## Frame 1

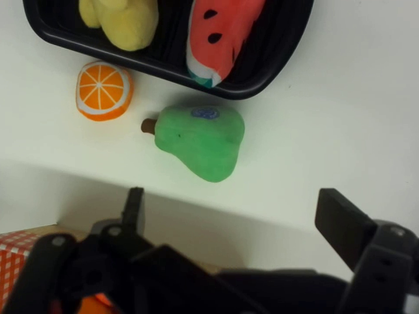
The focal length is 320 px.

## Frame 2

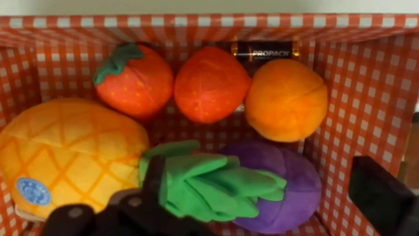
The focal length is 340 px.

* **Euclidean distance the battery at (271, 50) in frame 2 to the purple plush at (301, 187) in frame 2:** 3.8 inches
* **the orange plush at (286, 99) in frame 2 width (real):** 2.1 inches
